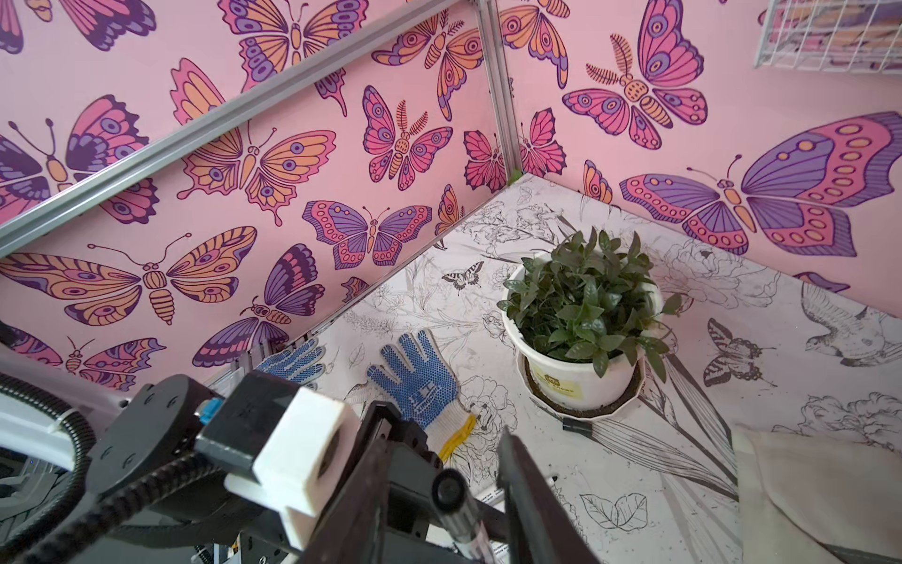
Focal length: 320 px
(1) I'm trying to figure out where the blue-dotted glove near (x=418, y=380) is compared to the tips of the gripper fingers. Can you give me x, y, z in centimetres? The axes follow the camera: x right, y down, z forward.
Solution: (-3.8, 11.2, 42.3)
